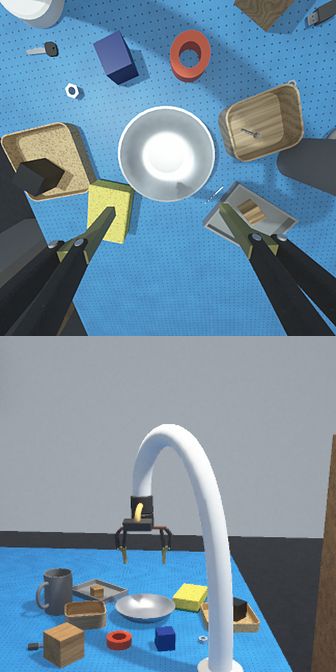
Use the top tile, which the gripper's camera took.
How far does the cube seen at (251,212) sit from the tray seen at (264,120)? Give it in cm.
15.8 centimetres

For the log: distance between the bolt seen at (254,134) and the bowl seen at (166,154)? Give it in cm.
15.1 centimetres

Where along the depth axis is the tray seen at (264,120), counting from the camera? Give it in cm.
21.8 centimetres

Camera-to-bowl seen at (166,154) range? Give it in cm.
23.9 centimetres

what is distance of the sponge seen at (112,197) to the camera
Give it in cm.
23.3 centimetres

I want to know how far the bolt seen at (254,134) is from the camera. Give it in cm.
21.8 centimetres

